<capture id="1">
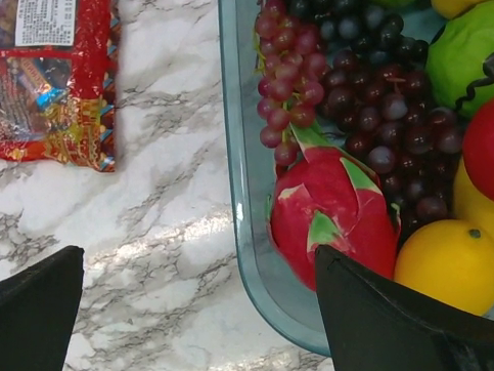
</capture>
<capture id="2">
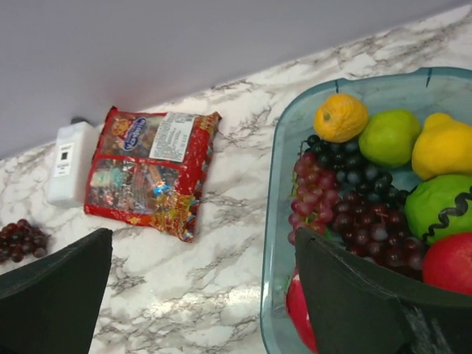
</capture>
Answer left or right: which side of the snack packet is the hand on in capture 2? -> Right
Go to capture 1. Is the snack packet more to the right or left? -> Left
